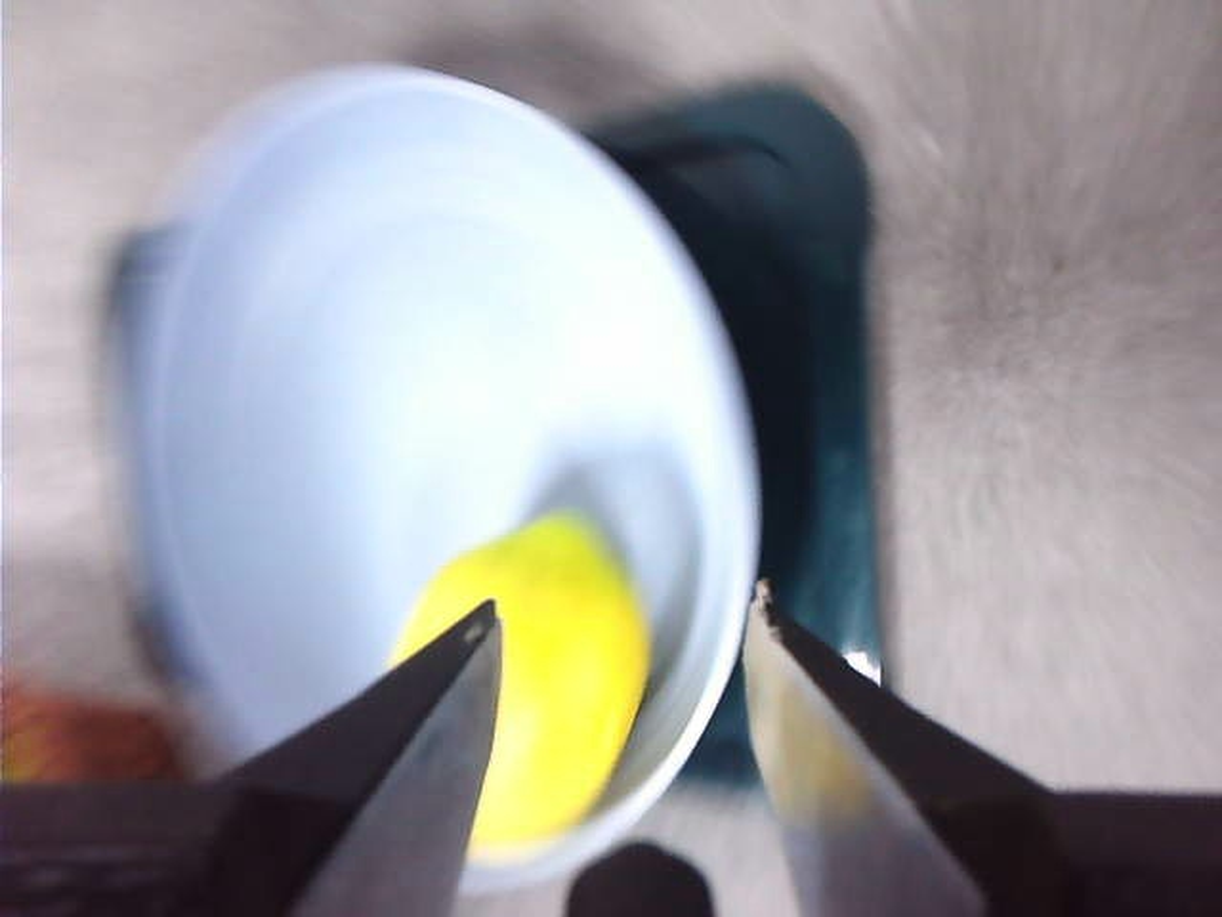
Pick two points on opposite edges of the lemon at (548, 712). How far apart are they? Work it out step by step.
Actual size ~ 6.3 cm
Opposite edges: (482, 547), (588, 812)
Size in pixels = sqrt((588 - 482)**2 + (812 - 547)**2) = 285 px
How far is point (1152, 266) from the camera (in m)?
0.155
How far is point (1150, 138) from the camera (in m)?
0.152
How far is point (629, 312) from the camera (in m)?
0.184
